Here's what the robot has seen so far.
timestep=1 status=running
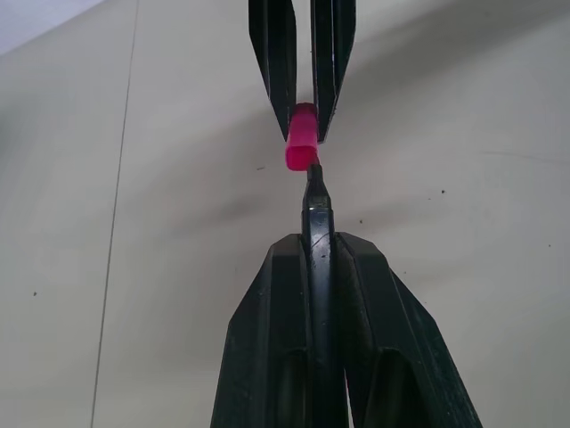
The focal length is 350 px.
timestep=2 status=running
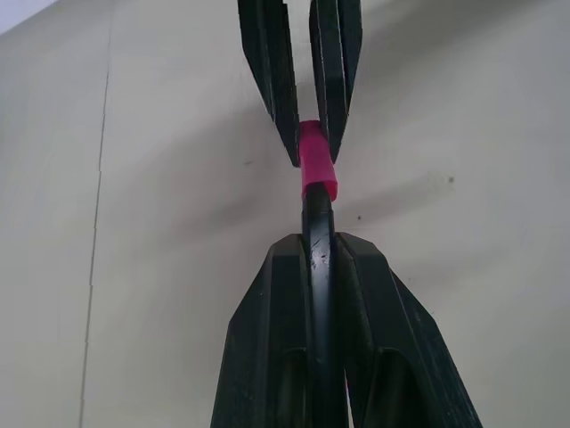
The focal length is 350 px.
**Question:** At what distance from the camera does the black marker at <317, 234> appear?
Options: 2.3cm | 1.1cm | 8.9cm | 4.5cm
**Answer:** 8.9cm

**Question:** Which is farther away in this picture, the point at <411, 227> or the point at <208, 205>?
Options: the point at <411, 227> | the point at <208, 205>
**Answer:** the point at <208, 205>

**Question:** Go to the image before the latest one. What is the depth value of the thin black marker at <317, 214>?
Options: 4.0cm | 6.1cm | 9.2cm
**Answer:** 9.2cm

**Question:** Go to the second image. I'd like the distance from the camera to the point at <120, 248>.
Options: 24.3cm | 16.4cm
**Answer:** 24.3cm

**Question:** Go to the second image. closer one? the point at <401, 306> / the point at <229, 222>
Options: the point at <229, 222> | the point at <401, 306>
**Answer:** the point at <401, 306>

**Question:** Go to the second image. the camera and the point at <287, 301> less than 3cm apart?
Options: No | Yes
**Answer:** No

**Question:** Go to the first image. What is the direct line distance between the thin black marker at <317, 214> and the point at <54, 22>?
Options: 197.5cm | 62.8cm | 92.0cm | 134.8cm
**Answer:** 62.8cm

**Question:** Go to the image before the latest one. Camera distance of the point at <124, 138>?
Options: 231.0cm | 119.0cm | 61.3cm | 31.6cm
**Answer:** 31.6cm

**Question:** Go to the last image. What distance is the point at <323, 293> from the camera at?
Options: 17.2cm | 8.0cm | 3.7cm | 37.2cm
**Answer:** 8.0cm

